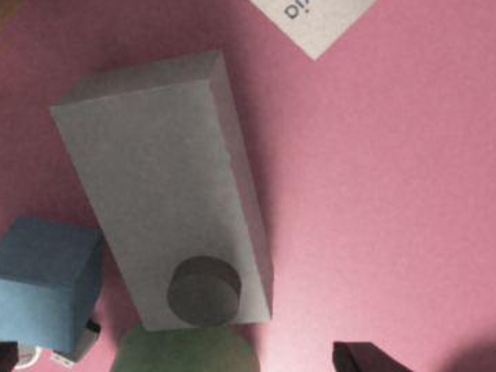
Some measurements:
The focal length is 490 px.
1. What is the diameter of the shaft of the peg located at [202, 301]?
1 in
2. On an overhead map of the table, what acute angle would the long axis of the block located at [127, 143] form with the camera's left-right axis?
78 degrees
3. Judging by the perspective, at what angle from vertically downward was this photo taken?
33 degrees
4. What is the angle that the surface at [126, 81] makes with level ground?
90 degrees
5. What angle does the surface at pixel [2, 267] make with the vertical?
1 degree
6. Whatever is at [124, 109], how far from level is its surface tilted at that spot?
0 degrees
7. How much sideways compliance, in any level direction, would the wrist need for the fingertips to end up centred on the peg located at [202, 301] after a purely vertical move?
2 in
